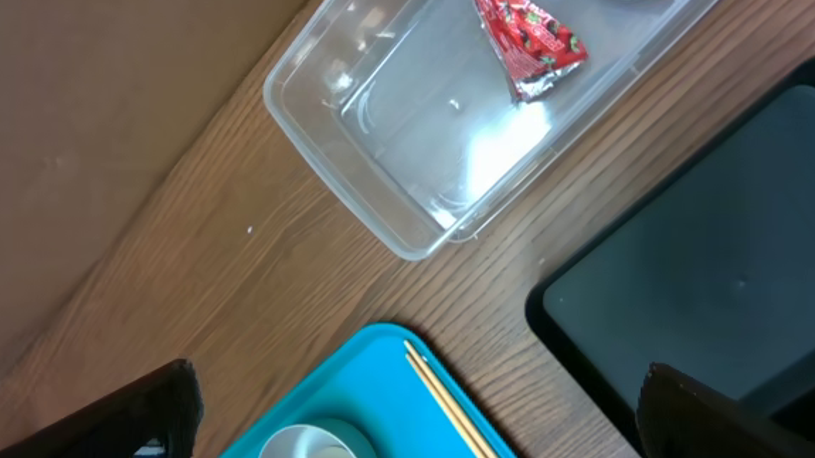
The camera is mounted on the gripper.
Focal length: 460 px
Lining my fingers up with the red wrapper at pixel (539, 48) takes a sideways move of ninety-four millimetres right.
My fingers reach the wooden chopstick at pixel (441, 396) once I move twenty millimetres right, two hundred forty-four millimetres down and two hundred thirty-five millimetres forward.
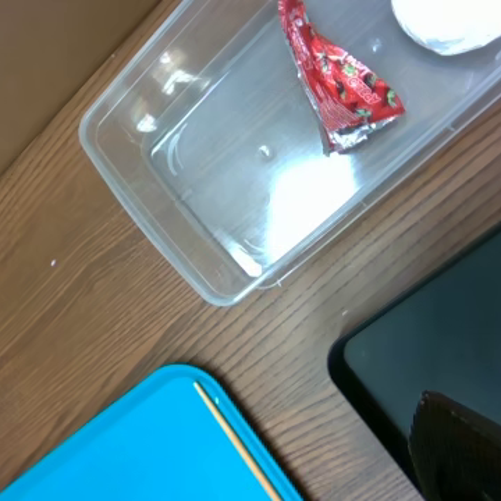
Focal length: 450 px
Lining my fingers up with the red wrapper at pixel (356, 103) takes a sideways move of one hundred twenty-eight millimetres right.
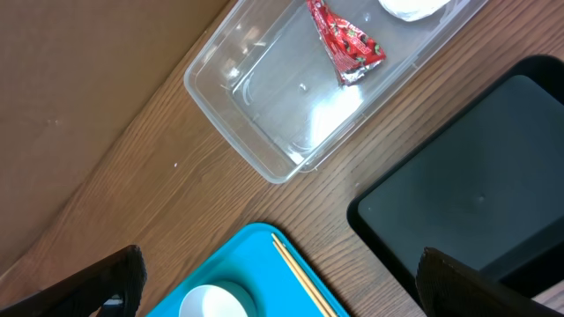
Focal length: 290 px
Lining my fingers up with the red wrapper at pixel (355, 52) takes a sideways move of ninety-four millimetres right.
